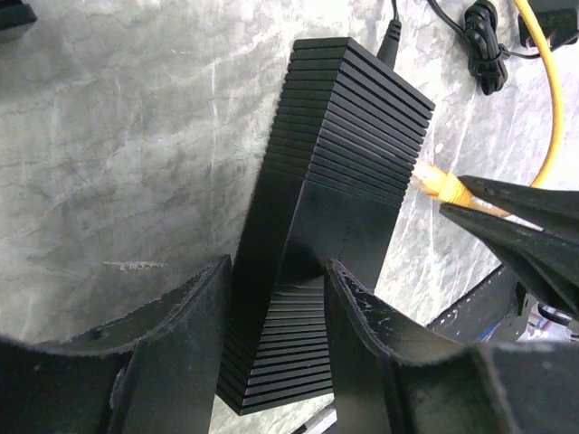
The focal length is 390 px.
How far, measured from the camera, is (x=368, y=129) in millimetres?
151

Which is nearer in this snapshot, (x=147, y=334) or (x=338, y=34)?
(x=147, y=334)

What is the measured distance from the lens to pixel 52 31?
10.0 centimetres

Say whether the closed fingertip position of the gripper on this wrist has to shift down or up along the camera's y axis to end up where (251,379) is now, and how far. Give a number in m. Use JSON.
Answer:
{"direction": "down", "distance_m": 0.042}

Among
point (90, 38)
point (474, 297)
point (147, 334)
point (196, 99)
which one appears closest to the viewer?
point (147, 334)

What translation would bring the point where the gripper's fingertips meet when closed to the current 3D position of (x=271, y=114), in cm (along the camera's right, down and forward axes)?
(-0.2, -5.8, 0.2)

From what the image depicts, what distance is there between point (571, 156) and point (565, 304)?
0.32 m

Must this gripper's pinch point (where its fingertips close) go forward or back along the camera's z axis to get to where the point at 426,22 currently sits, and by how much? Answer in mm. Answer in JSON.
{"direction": "forward", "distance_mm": 52}

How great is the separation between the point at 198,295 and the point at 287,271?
0.05m

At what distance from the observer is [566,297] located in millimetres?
182

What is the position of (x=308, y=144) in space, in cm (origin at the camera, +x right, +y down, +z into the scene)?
(0.7, -2.6, 13.8)

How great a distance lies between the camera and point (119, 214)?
123 millimetres

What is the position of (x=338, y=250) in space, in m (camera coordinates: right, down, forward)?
(0.020, 0.013, 0.157)

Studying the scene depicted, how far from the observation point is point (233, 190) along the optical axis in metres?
0.15

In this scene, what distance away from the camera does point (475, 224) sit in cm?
18.5

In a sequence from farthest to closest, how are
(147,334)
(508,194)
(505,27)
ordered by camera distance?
1. (505,27)
2. (508,194)
3. (147,334)

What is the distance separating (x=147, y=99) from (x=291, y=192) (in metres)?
0.06

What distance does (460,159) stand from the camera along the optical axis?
0.857 feet

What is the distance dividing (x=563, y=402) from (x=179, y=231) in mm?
124

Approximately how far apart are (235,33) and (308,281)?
3.67 inches

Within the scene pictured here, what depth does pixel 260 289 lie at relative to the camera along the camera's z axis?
0.471 feet

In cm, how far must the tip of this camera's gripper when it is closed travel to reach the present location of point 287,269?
0.8

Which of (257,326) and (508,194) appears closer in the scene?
(257,326)

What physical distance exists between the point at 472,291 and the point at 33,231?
0.33 m

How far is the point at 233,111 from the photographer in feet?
0.46

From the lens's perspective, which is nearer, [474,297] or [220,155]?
[220,155]

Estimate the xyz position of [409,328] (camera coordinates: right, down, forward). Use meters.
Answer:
(0.025, 0.024, 0.082)
